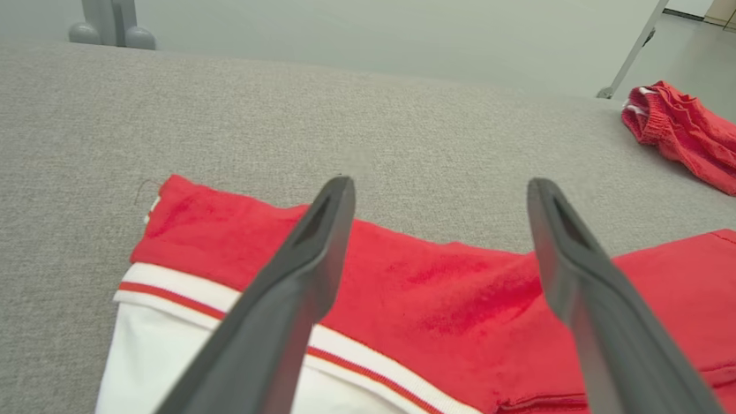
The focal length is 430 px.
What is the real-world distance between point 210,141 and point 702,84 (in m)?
2.580

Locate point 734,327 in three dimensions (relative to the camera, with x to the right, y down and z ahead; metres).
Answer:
(0.220, 0.074, 0.235)

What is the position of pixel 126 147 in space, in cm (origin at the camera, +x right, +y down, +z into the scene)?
(-14.5, -3.6, 27.8)

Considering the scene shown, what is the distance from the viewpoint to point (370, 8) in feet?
2.250

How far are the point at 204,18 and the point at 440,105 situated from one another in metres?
0.445

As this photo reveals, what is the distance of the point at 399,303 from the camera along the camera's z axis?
204 millimetres

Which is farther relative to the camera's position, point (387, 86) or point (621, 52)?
point (621, 52)

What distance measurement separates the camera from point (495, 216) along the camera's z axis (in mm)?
290

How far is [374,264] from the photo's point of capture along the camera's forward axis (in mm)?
216

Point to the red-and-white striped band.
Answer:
(391,381)

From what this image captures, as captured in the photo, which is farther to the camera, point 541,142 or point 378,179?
point 541,142

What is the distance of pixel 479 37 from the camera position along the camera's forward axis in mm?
759

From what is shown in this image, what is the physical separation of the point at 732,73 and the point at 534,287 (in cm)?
306.5

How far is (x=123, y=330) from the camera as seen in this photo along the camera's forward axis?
0.576 ft

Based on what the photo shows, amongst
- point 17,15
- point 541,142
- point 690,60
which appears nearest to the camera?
point 541,142

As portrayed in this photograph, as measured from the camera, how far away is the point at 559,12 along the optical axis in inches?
29.44

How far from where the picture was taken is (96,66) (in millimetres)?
348

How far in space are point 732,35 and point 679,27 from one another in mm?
648
